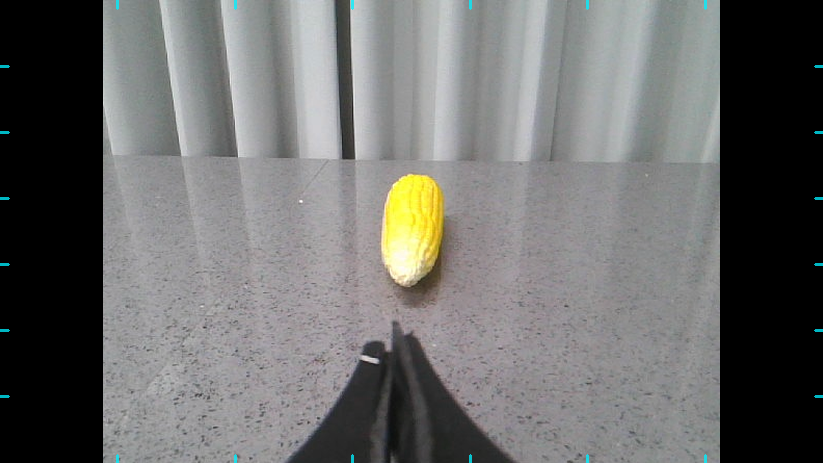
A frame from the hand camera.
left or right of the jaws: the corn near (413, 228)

right

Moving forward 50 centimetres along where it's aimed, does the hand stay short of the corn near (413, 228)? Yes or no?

No

